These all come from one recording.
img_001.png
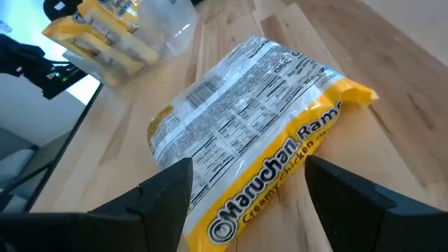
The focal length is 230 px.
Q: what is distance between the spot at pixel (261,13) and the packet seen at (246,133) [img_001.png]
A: 211 mm.
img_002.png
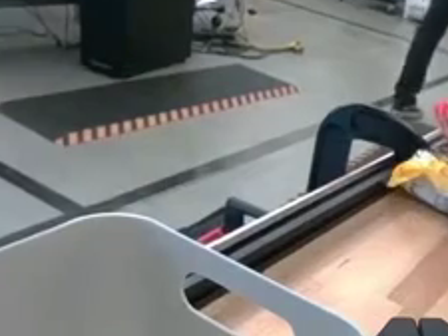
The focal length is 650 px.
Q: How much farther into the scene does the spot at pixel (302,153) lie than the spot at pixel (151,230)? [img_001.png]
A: 61 mm.
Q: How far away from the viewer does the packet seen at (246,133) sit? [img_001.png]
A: 127 mm.
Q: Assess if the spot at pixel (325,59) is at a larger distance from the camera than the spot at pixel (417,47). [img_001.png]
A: Yes.
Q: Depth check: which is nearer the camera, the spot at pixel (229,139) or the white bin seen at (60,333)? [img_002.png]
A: The white bin seen at (60,333).
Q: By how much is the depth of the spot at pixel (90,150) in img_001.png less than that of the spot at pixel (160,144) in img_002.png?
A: 2533 mm.
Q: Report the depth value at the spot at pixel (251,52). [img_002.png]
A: 4272 mm.
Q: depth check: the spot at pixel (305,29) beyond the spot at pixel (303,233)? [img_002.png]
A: Yes.
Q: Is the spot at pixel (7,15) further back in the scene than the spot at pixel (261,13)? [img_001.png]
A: Yes.
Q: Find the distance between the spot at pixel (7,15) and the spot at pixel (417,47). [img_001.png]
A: 3146 mm.
